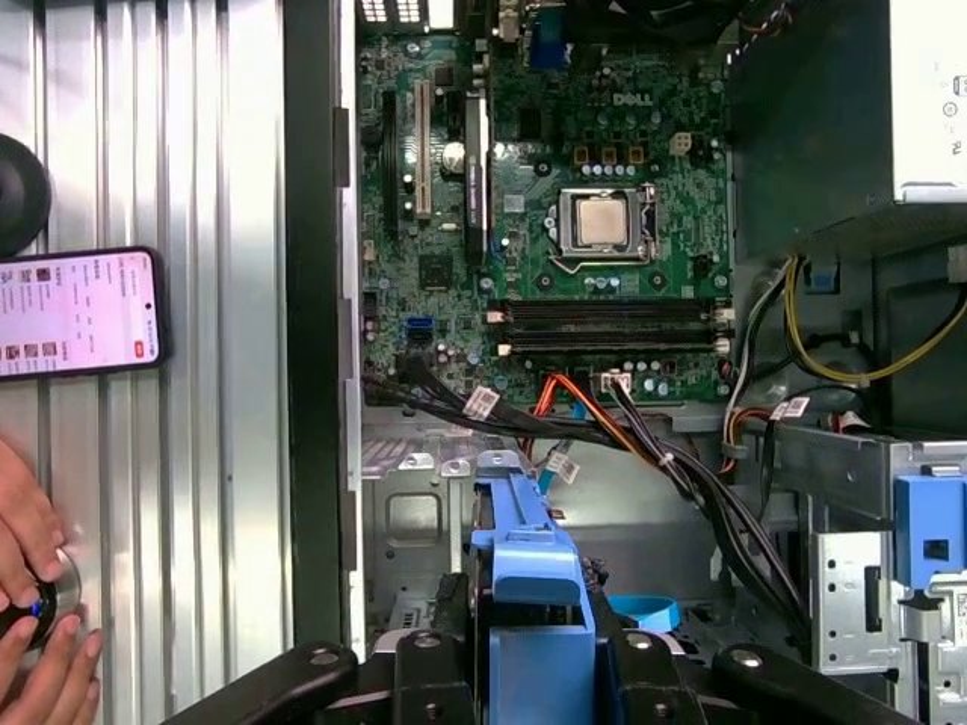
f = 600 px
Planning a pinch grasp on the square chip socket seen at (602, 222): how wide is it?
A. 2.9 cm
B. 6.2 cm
B. 6.2 cm
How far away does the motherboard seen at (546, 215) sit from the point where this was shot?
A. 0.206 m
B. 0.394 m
B. 0.394 m
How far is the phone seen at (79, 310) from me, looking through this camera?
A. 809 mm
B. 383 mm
B. 383 mm
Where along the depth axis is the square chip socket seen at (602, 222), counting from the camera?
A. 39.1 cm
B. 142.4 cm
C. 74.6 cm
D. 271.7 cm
A. 39.1 cm
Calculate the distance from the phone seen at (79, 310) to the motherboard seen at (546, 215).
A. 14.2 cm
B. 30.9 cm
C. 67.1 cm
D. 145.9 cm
B. 30.9 cm
